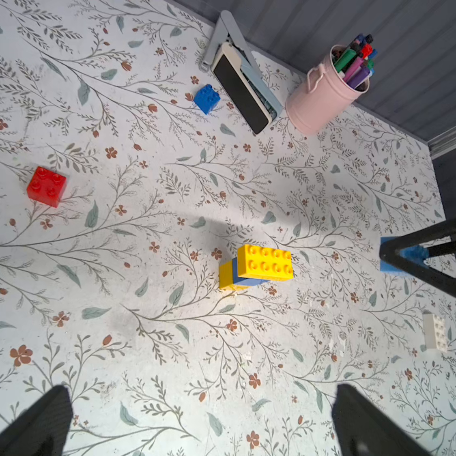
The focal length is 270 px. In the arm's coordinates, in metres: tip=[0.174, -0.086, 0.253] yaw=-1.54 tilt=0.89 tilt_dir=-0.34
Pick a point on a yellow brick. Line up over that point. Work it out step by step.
Yellow brick: at (263, 262)
Spot straight below the gripper: (110, 363)
Error right in the image: about 0.143 m
Error up in the image: about 0.099 m
Image right, in the arm's axes = (cos(yaw), sin(yaw)) = (cos(-1.54), sin(-1.54)) = (0.031, -1.000)
Image up, in the arm's axes = (-sin(yaw), cos(yaw)) = (1.000, 0.031)
Move = error right * image right + error up * image up = 0.143 * (0.031, -1.000) + 0.099 * (1.000, 0.031) = (0.103, -0.140) m
New position = tip + move = (0.174, -0.086) + (0.103, -0.140) = (0.277, -0.226) m
Distance to move = sqrt(0.103^2 + (-0.140)^2) = 0.174 m
Lined up before the move (within 0.02 m)? 0.174 >= 0.02, so no
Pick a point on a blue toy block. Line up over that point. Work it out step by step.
Blue toy block: at (207, 97)
Spot straight below the gripper: (110, 363)
Error right in the image: about 0.111 m
Error up in the image: about 0.380 m
Image right, in the arm's axes = (cos(yaw), sin(yaw)) = (cos(-1.54), sin(-1.54)) = (0.031, -1.000)
Image up, in the arm's axes = (-sin(yaw), cos(yaw)) = (1.000, 0.031)
Move = error right * image right + error up * image up = 0.111 * (0.031, -1.000) + 0.380 * (1.000, 0.031) = (0.383, -0.099) m
New position = tip + move = (0.174, -0.086) + (0.383, -0.099) = (0.557, -0.185) m
Distance to move = sqrt(0.383^2 + (-0.099)^2) = 0.396 m
Lined up before the move (within 0.02 m)? 0.396 >= 0.02, so no
